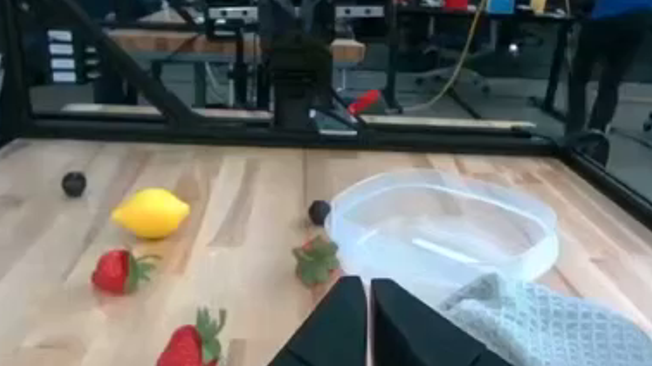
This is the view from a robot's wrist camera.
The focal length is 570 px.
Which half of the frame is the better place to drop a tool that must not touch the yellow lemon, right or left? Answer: right
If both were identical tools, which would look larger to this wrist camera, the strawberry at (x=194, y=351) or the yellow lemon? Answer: the strawberry
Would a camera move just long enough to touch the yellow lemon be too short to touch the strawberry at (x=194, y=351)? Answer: no
